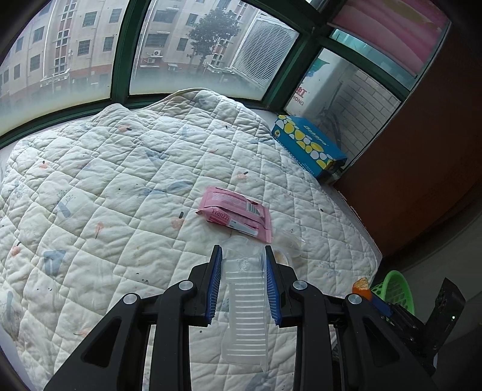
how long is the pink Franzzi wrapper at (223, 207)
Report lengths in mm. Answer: 132
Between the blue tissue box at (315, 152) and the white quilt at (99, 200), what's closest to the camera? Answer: white quilt
